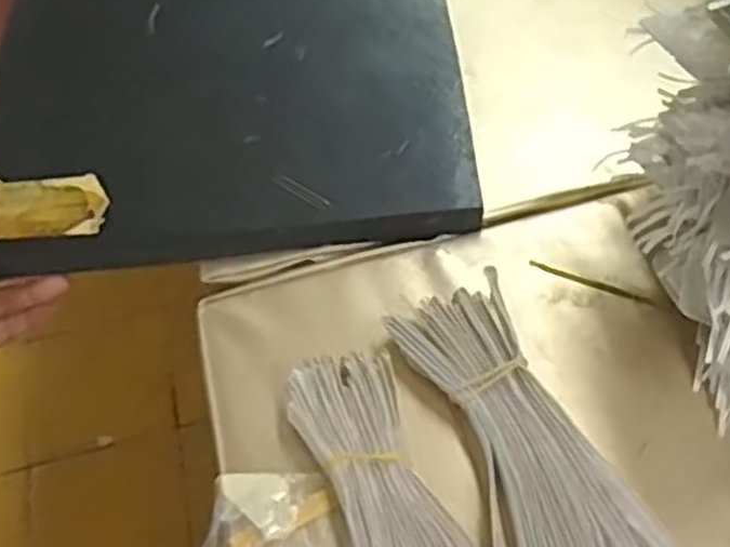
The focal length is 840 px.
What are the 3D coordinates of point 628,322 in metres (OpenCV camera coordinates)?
(0.150, 0.028, 0.468)

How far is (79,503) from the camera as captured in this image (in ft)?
3.956

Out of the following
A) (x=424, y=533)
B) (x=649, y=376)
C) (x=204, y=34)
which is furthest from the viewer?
(x=204, y=34)

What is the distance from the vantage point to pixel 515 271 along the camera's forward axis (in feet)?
1.603

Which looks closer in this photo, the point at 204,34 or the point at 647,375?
the point at 647,375

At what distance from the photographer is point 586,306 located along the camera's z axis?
0.476 meters

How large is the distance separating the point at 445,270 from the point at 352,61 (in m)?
0.169

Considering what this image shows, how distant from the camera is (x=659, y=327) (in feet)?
1.521

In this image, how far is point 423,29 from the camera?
1.900 feet

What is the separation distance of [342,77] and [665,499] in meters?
0.329

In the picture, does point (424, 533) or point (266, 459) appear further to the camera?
point (266, 459)

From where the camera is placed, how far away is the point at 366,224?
0.506m

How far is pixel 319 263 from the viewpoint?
506 mm

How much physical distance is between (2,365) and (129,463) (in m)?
0.252

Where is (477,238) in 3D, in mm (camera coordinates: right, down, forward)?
(69, -21, 504)

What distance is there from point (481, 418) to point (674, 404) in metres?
0.106

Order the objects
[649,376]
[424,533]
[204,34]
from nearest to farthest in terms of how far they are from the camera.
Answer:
[424,533]
[649,376]
[204,34]

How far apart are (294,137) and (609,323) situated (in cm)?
22.3

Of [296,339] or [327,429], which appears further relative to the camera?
[296,339]

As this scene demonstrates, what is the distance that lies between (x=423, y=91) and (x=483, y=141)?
5.3cm

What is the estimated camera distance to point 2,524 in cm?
118.5

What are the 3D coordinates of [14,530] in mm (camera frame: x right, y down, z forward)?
(-447, 329, 1187)

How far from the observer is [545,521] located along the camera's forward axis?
1.318 feet
